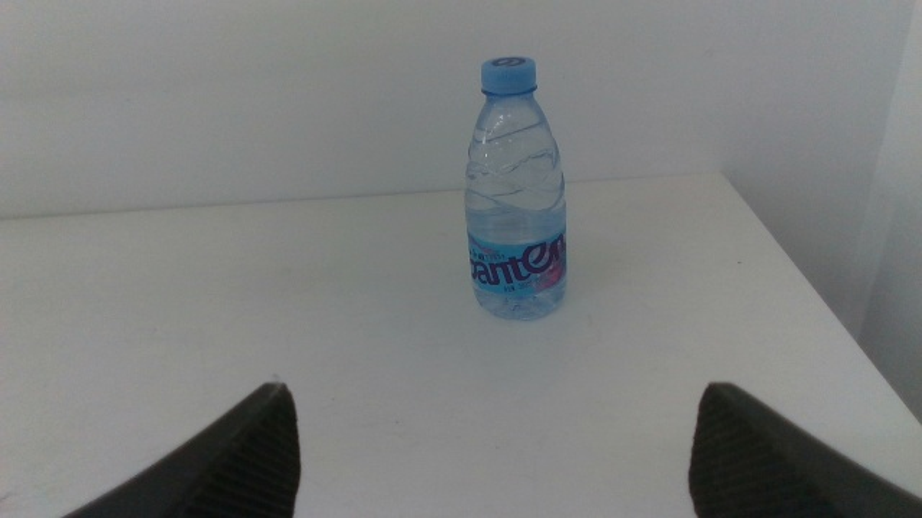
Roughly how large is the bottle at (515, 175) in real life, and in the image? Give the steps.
Actual size ≈ 16.6 cm
Endpoints: (515, 56), (515, 318)
Size in the image = 318 − 56 = 262 px
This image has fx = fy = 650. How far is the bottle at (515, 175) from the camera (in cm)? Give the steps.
Distance from the camera = focal length × actual size / size in the image = 650 × 16.6 / 262 = 41.2 cm
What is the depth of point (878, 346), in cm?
65.7
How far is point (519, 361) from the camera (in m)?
0.40
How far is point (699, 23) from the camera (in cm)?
56.3
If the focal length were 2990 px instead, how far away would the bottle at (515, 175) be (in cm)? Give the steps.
Distance from the camera = focal length × actual size / size in the image = 2990 × 16.6 / 262 = 189.4 cm
